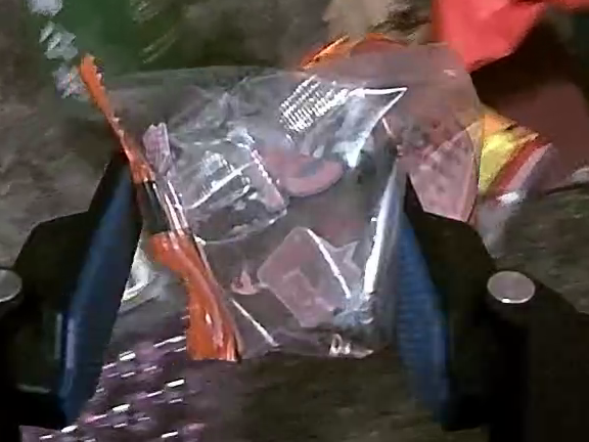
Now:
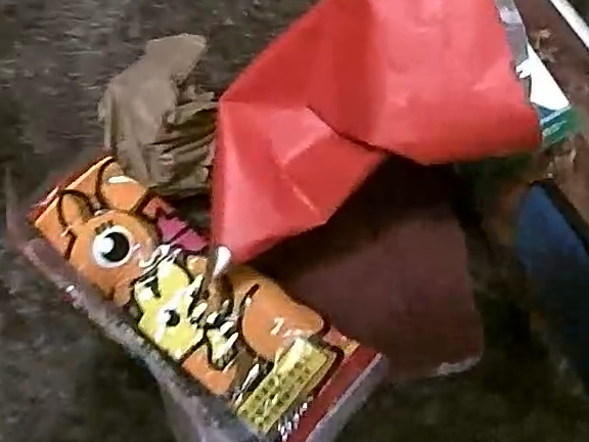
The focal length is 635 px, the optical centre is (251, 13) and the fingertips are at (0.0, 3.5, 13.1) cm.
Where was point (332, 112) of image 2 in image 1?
out of view
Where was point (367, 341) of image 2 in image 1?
[542, 133]
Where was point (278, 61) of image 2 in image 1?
out of view
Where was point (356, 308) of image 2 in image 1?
[528, 119]
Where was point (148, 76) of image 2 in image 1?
out of view
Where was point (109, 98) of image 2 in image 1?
[334, 6]
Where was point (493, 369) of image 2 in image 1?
out of view
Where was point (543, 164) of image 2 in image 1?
out of view
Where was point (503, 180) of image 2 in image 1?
out of view
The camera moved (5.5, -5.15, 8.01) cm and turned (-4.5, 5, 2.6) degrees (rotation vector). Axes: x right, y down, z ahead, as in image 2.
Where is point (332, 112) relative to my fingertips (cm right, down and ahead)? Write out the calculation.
Match in image 1: out of view, so can't triangulate
Depth: about 12.9 cm
Right of the camera = (x - centre x) * depth / focal length = (332 - 251) * 12.9 / 635 = 1.6 cm
Down from the camera = (y - centre y) * depth / focal length = (112 - 13) * 12.9 / 635 = 2.0 cm
Offset = (right, down, depth) - fingertips = (1.6, 2.0, 12.9) - (0.0, 3.5, 13.1) = (1.6, -1.5, -0.2) cm
Between the fingers? maybe
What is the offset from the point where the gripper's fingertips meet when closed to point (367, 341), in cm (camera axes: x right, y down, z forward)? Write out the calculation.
Match in image 1: (542, 133)
Lens distortion: too large to triangulate
Depth: about 14.1 cm
Right of the camera: about 2.9 cm
Down from the camera: about 8.2 cm
Offset = (right, down, depth) - fingertips = (2.9, 8.2, 14.1) - (0.0, 3.5, 13.1) = (2.9, 4.7, 1.0) cm
Between the fingers? no
